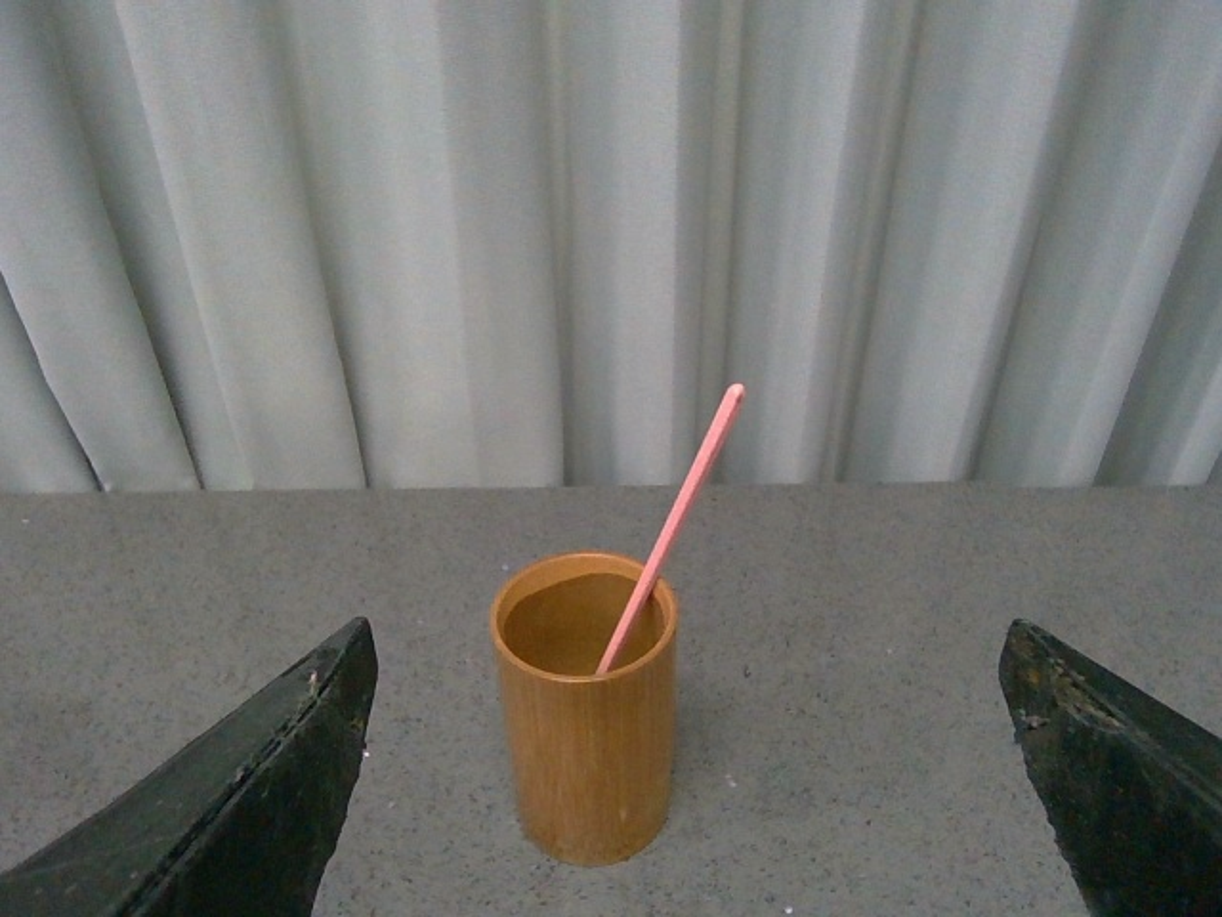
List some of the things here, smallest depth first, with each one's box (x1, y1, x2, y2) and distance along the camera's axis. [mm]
brown cup: [491, 552, 678, 865], 319 mm
pink stick: [596, 384, 745, 674], 323 mm

